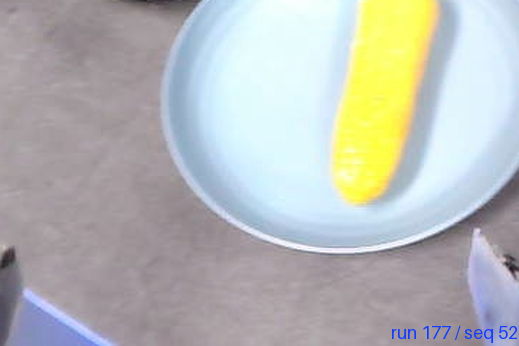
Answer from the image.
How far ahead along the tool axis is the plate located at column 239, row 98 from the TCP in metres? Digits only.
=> 0.24
